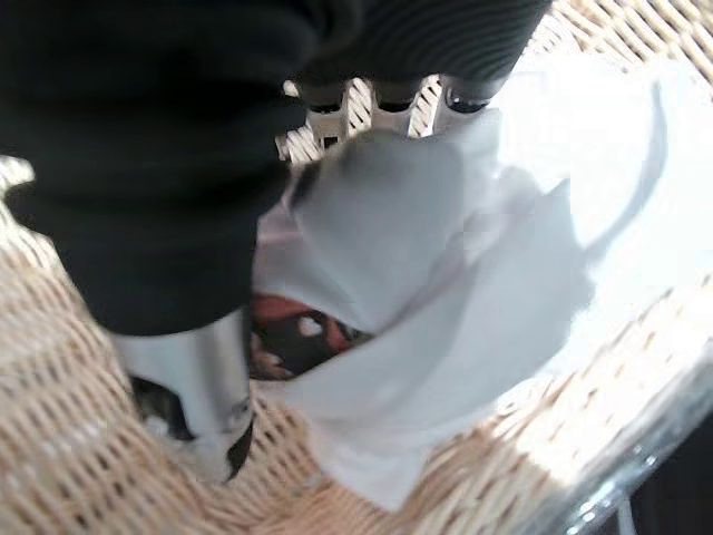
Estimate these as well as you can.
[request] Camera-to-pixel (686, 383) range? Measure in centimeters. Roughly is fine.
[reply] About 14 cm.
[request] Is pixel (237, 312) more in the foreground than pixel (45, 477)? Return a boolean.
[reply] True
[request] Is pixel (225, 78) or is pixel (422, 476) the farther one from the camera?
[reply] Pixel (422, 476).
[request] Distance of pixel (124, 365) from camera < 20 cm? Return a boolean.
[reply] True
